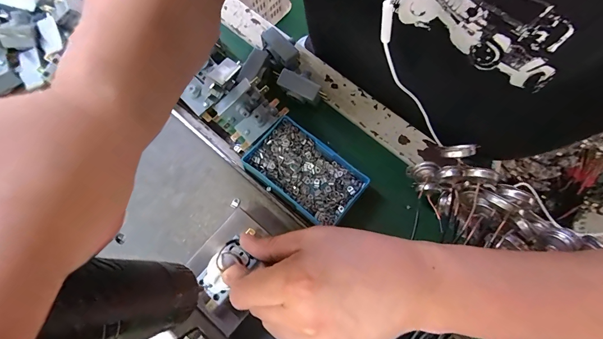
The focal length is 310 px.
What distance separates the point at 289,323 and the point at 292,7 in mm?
1252

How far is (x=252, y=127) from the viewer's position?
330mm

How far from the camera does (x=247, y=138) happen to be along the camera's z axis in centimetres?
32.9

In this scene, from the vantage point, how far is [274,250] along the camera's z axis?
0.739 ft

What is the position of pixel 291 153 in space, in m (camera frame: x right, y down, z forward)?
(-0.010, -0.017, 0.333)

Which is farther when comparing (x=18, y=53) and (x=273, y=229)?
(x=18, y=53)

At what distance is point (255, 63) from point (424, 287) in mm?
278

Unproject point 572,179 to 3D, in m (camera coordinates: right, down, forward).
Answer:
(0.639, 0.024, 0.733)

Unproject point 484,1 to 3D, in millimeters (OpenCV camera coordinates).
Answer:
(119, -109, 202)

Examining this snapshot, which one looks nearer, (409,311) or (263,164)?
(409,311)

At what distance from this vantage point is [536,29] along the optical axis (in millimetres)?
197

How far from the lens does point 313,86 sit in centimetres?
33.9

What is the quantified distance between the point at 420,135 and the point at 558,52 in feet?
0.499

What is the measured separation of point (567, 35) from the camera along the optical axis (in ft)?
0.625

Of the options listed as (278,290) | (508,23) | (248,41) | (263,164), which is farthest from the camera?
(248,41)

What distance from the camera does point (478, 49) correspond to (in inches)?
9.23

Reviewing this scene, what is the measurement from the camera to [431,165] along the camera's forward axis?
287 mm

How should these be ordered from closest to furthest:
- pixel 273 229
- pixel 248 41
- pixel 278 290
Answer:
pixel 278 290, pixel 273 229, pixel 248 41

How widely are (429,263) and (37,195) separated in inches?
7.56

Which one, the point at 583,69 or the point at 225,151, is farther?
the point at 225,151

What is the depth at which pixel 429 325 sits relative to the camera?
0.191 m

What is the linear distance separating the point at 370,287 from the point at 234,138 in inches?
8.54

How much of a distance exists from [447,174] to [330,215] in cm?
11.3
